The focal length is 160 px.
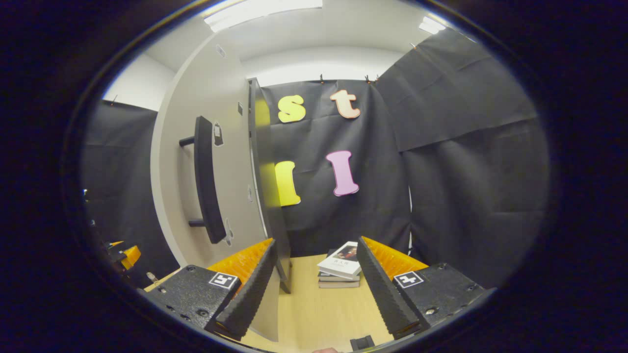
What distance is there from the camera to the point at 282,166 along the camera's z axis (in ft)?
3.107

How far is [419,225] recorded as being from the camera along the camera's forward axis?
820 millimetres

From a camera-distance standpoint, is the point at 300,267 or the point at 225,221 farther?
the point at 300,267

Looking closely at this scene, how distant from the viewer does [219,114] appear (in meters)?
0.235

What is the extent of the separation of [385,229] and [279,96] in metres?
1.317

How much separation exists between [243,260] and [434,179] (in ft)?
2.998

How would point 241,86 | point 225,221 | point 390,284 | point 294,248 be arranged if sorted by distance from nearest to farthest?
1. point 390,284
2. point 225,221
3. point 241,86
4. point 294,248

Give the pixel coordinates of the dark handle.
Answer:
(206,181)

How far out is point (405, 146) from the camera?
0.840 metres

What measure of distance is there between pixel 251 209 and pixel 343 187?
2.191ft

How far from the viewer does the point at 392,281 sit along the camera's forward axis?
0.220 feet

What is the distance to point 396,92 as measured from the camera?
787 mm

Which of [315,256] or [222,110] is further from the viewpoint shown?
[315,256]

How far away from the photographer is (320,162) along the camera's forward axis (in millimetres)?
990

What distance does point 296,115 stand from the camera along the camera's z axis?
99.4 centimetres

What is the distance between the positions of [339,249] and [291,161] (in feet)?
2.130

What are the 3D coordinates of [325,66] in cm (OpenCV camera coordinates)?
(8.5, -112.1, 102.5)

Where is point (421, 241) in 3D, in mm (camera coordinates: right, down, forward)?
(707, 463, 802)
